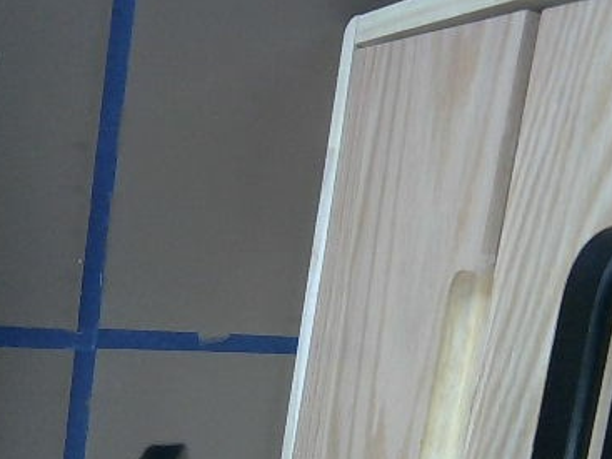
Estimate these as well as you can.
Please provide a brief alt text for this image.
Light wooden panels beside a dull surface marked with blue tape.
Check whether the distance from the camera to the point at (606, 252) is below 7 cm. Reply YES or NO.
NO.
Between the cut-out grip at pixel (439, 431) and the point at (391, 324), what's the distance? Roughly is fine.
6 cm.
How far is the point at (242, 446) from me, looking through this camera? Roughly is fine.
42 cm.
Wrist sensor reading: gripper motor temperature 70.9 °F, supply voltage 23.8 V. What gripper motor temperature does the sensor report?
The reported gripper motor temperature is 70.9 °F.
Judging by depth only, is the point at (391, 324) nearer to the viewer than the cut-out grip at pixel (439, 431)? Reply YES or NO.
NO.
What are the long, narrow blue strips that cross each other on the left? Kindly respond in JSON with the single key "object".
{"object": "tape"}
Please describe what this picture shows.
The picture shows a pale wooden piece with a visible grain, a rounded groove and a black fitting at the right edge, beside a grey-brown surface marked with crossing strips of blue tape.
